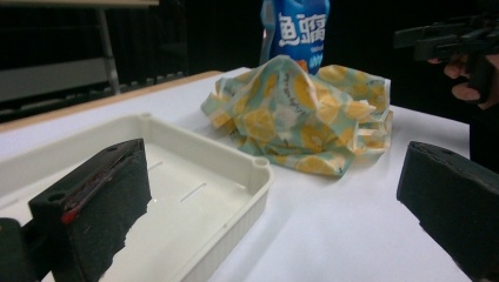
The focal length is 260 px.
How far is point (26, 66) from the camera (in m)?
1.44
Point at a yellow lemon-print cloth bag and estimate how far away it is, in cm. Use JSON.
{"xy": [300, 119], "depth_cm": 27.5}
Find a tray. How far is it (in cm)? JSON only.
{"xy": [210, 181], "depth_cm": 26.4}
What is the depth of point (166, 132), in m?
0.29
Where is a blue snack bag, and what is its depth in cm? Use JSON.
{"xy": [293, 18], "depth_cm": 31.6}
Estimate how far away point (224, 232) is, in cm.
18.1
